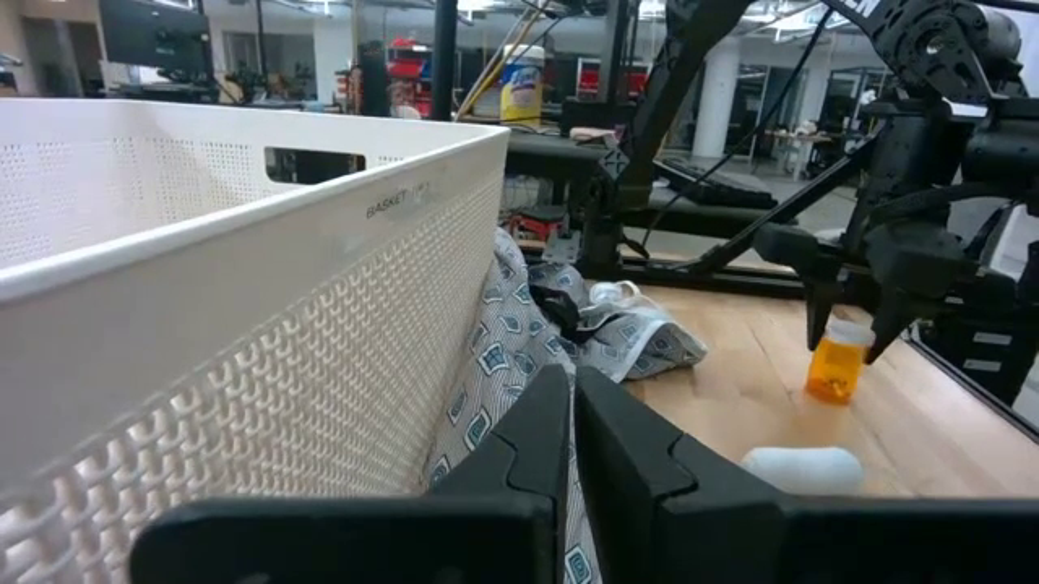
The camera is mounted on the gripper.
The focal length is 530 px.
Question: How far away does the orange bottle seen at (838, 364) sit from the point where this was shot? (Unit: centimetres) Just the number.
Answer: 47.0

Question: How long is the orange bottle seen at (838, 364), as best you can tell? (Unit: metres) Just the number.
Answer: 0.077

